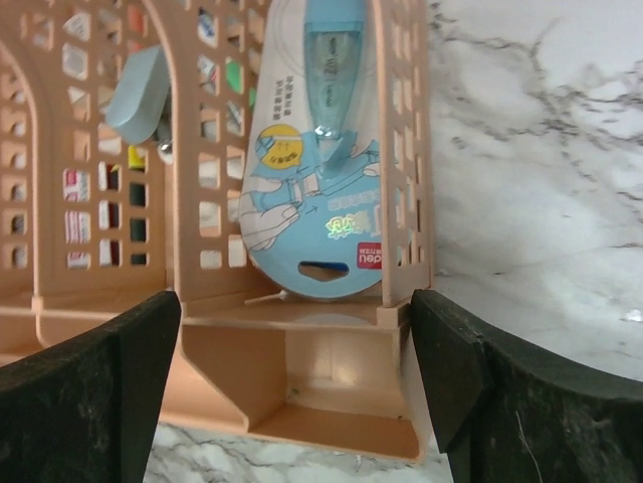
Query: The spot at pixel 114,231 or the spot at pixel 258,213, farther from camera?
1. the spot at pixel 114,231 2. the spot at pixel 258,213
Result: 1. the spot at pixel 114,231
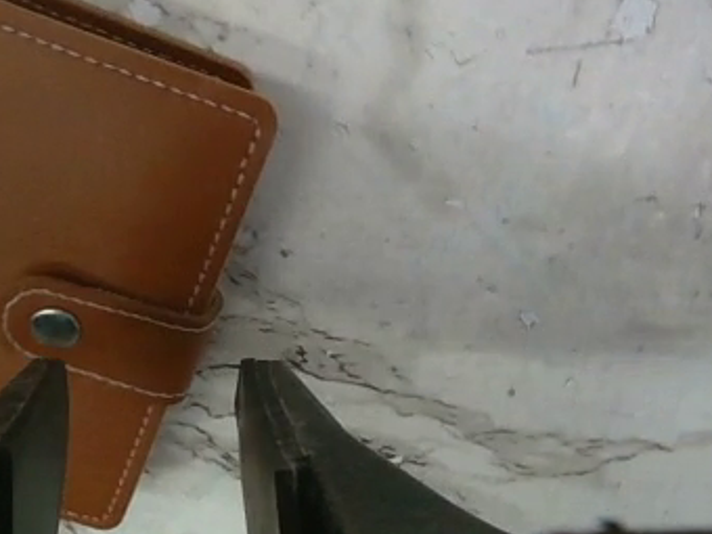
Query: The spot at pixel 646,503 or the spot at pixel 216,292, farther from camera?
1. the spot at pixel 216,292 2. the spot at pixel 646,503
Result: 2. the spot at pixel 646,503
